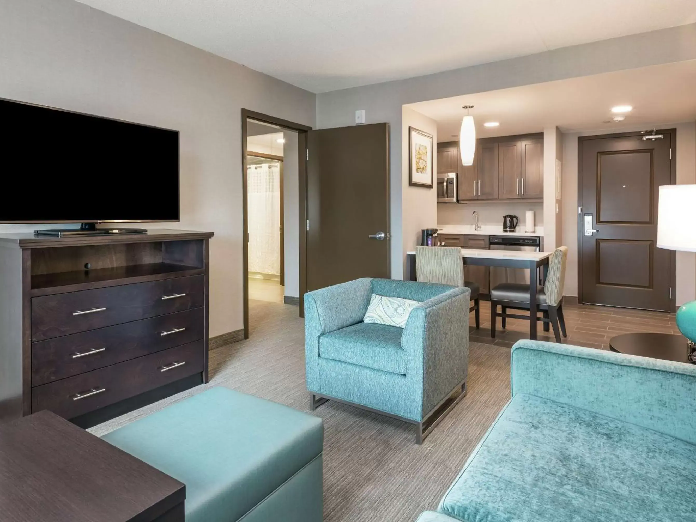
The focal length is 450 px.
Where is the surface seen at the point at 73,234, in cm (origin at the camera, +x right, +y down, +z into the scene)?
(-148, -14, 240)

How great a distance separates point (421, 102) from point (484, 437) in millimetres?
3584

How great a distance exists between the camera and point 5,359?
2238mm

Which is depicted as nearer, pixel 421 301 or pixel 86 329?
pixel 86 329

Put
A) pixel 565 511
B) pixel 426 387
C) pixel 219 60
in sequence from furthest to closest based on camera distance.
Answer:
pixel 219 60 → pixel 426 387 → pixel 565 511

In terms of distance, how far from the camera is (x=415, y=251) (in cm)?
466

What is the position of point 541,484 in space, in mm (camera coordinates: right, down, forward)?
(482, 557, 1134)

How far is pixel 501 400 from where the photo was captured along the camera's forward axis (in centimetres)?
282

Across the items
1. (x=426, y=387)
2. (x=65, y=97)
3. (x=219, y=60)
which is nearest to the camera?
(x=426, y=387)

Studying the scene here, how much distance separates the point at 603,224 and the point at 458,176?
195cm

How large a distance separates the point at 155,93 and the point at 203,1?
80 cm

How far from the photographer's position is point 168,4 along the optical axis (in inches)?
112

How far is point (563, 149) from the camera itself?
232 inches

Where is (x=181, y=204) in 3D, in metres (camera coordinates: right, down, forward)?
(-1.29, -0.44, 3.48)

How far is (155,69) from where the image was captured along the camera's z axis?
10.8ft

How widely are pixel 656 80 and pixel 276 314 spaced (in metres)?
4.22

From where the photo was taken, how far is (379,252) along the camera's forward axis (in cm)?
457

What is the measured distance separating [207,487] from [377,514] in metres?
0.81

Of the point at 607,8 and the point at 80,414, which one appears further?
the point at 607,8

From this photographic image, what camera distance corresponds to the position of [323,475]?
6.54 feet

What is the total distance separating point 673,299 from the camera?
5353 mm

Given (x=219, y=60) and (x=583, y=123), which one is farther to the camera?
(x=583, y=123)

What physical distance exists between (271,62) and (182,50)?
0.78 metres
